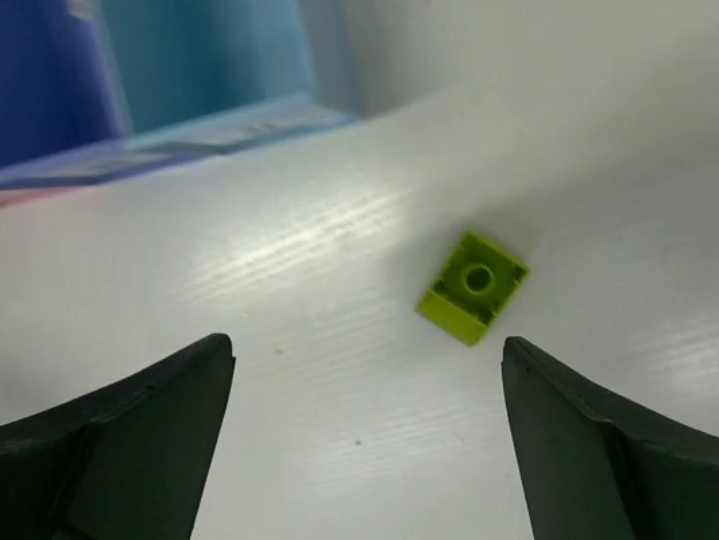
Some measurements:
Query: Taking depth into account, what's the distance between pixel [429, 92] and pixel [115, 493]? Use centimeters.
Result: approximately 19.8 centimetres
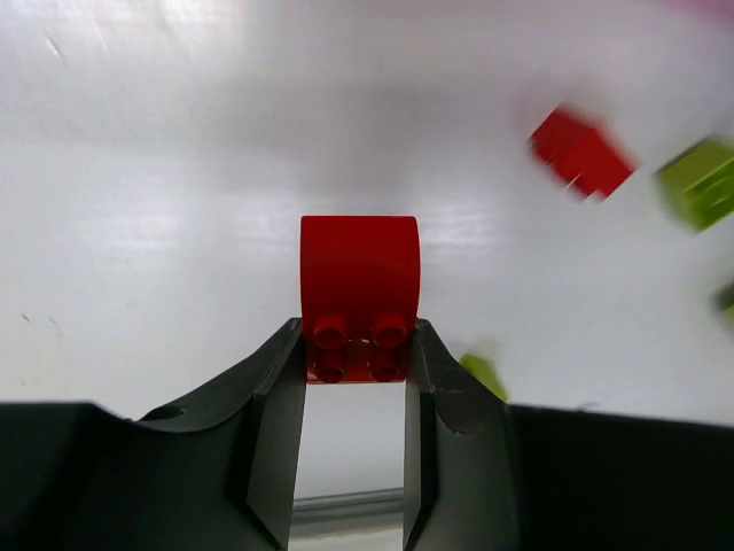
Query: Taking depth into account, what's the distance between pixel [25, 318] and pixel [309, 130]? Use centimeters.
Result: approximately 16.4 centimetres
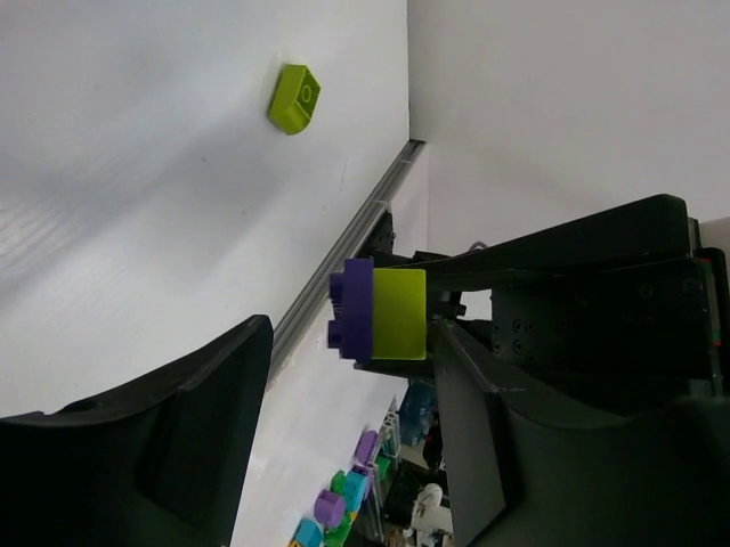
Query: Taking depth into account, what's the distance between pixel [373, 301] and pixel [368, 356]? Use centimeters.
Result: approximately 2.0 centimetres
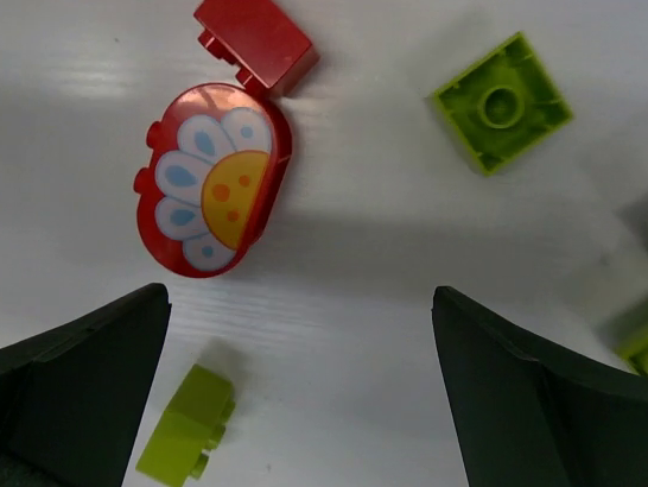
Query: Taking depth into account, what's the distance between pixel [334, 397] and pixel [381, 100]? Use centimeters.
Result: approximately 12.0 centimetres
